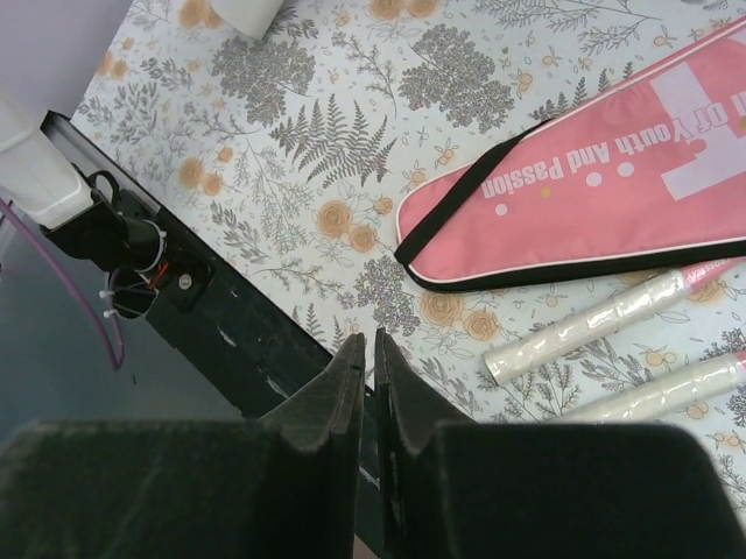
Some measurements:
[request] camera frame is x right, y down, z forward. where is the white tube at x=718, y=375, in mm?
[reply] (249, 66, 327)
